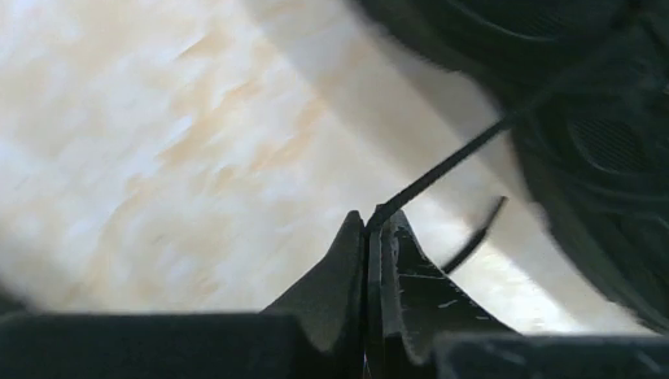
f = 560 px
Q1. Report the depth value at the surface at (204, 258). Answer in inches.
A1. 9.3 in

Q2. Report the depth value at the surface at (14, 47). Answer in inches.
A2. 9.5 in

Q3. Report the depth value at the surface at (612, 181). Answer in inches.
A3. 8.5 in

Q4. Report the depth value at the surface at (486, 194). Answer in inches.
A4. 10.2 in

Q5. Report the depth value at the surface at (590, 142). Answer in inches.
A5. 8.5 in

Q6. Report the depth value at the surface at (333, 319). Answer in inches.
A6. 3.1 in

